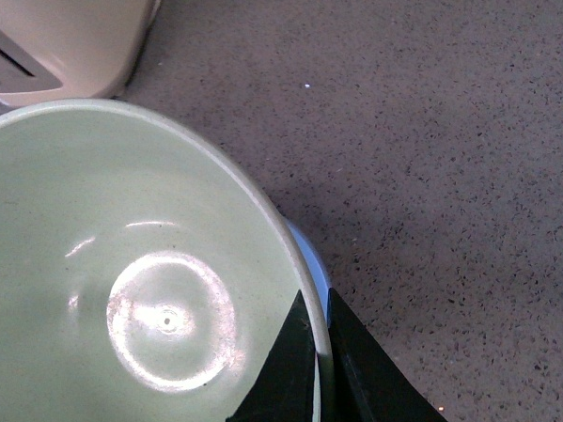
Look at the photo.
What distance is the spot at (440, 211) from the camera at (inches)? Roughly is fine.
9in
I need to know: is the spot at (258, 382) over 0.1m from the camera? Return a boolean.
False
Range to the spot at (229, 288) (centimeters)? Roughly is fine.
14cm
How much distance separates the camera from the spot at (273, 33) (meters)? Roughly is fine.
0.29m
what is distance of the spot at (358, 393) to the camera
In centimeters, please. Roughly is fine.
7cm
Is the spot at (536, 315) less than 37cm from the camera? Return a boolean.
True
